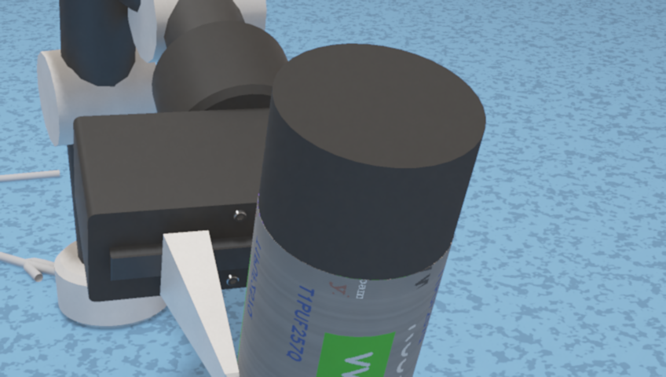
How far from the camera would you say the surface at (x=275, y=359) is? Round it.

Depth: 12in.

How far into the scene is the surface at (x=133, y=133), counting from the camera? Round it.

The surface at (x=133, y=133) sits about 16in away.

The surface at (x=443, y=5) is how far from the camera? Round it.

Estimated at 55in.

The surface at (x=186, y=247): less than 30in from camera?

yes

